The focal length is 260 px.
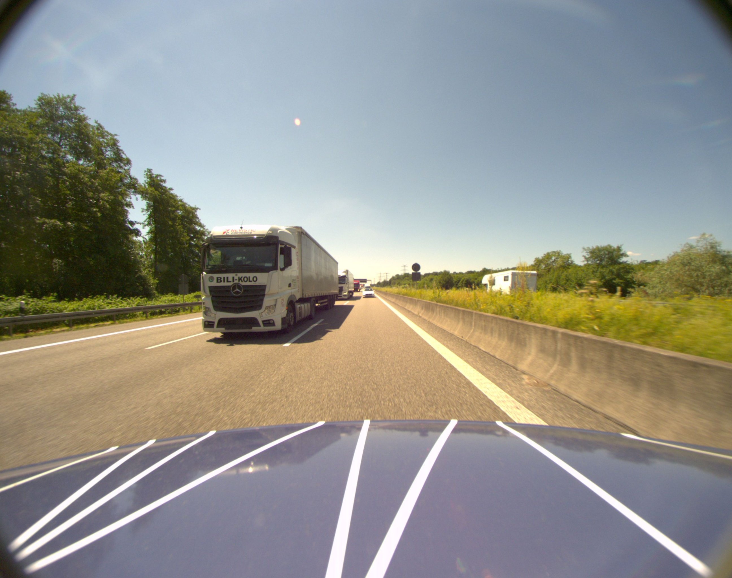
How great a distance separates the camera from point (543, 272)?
20211 millimetres

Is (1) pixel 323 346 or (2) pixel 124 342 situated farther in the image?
(2) pixel 124 342

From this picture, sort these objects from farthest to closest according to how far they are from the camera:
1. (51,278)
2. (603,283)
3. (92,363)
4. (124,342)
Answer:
(603,283) > (51,278) > (124,342) > (92,363)

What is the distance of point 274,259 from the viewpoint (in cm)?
901

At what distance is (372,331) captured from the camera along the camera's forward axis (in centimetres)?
968

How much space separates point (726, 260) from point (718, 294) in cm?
445

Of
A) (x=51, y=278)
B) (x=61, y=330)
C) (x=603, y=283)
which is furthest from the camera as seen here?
(x=603, y=283)

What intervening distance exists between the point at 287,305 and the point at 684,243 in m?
38.1

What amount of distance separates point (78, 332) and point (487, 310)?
16.8 meters

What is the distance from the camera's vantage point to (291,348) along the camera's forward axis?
7.27 metres

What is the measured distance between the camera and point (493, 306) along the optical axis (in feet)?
25.7

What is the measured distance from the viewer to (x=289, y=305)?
9.53m

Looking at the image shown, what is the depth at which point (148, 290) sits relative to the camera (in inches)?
1169

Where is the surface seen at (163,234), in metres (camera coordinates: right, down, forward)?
(-27.43, -7.78, 34.58)

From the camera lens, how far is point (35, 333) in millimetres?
11512

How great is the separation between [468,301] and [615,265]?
46.5 meters

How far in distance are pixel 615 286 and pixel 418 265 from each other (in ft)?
126

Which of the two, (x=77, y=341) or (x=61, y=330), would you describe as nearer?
(x=77, y=341)

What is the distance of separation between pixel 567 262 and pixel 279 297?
256ft

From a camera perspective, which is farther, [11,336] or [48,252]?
[48,252]

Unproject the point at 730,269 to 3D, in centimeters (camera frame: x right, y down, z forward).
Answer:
(3191, -196, 2261)

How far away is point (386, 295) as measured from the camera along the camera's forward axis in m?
37.9

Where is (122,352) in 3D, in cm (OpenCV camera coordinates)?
(-691, 172, 727)
